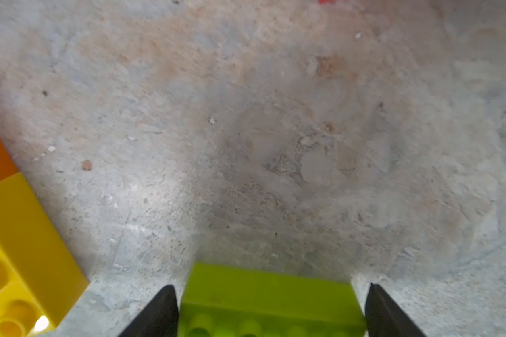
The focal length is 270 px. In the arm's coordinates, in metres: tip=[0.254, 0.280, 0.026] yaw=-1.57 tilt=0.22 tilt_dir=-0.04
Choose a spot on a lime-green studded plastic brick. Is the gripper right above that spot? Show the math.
Lime-green studded plastic brick: at (270, 319)
Going straight down, the gripper lands at: (270, 296)
Error right in the picture ≈ 0.000 m
Error up in the picture ≈ -0.002 m
Picture right, in the arm's axes = (cos(yaw), sin(yaw)) = (cos(-1.57), sin(-1.57)) = (0.001, -1.000)
Picture up, in the arm's axes = (-sin(yaw), cos(yaw)) = (1.000, 0.001)
Move = error right × picture right + error up × picture up = 0.000 × (0.001, -1.000) + (-0.002) × (1.000, 0.001) = (-0.002, 0.000) m
New position = tip + move = (0.254, 0.280) + (-0.002, 0.000) = (0.252, 0.280) m
Distance to move = √((-0.002)² + 0.000²) = 0.002 m
Lined up (within 0.02 m)? 0.002 < 0.02, so yes
